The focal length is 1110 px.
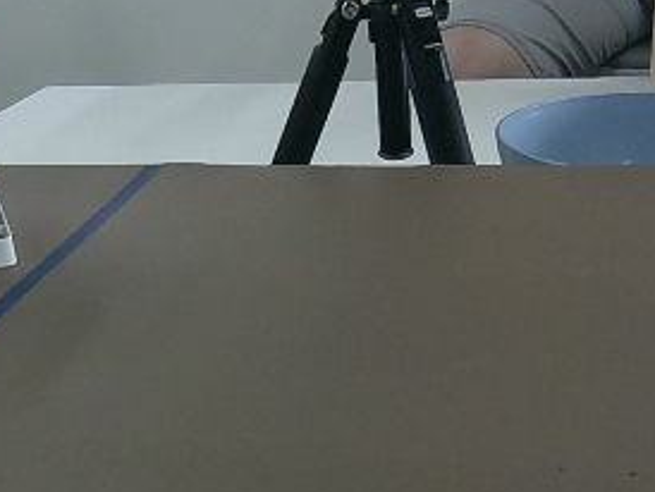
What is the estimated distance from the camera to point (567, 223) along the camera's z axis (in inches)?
21.32

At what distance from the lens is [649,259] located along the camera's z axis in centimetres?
49.3

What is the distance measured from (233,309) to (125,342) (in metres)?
0.050

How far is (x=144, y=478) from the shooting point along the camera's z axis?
34.6 cm

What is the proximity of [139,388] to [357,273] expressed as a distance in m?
0.130

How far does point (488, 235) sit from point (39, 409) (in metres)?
0.237

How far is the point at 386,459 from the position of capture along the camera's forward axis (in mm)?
350

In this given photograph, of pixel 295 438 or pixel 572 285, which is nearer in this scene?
pixel 295 438

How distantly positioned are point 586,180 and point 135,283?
0.252m

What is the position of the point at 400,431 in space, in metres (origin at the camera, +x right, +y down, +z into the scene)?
(0.024, 0.061, 0.365)

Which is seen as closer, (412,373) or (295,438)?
(295,438)

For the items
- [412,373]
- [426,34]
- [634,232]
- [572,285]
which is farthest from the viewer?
[426,34]

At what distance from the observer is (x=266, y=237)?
54.7 cm

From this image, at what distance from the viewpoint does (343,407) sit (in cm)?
38.3

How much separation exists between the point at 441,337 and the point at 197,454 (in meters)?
0.117

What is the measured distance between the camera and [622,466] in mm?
338

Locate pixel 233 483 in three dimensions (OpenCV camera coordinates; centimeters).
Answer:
(-2.9, 7.4, 34.1)

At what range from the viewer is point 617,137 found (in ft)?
2.586

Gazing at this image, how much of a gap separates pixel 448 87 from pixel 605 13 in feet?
2.837

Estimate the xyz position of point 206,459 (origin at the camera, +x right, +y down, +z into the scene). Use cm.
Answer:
(-3.9, 6.9, 35.5)

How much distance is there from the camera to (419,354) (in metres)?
0.418

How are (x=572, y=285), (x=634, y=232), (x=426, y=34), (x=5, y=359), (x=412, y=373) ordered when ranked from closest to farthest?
1. (x=412, y=373)
2. (x=5, y=359)
3. (x=572, y=285)
4. (x=634, y=232)
5. (x=426, y=34)

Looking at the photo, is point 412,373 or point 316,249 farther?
point 316,249
